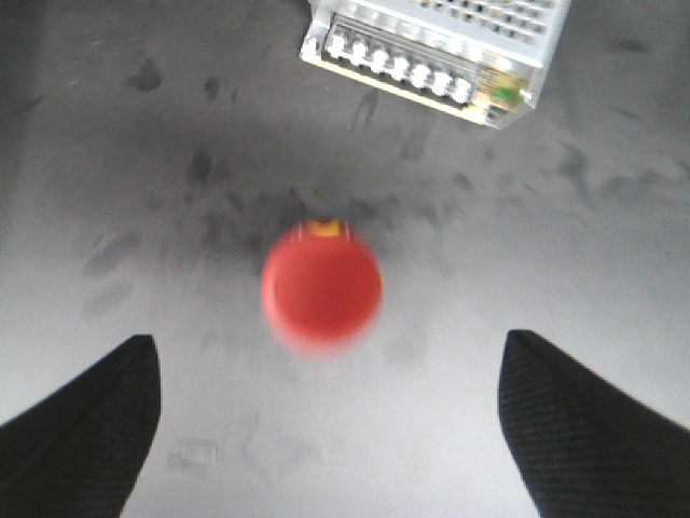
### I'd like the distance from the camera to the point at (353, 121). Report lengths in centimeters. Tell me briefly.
The camera sees the point at (353, 121) at a depth of 25.2cm.

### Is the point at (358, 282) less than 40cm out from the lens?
Yes

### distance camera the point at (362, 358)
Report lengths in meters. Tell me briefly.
The point at (362, 358) lies at roughly 0.248m from the camera.

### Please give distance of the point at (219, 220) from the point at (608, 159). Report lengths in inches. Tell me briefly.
A straight line from the point at (219, 220) to the point at (608, 159) would be 7.3in long.

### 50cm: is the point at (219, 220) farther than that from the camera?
No

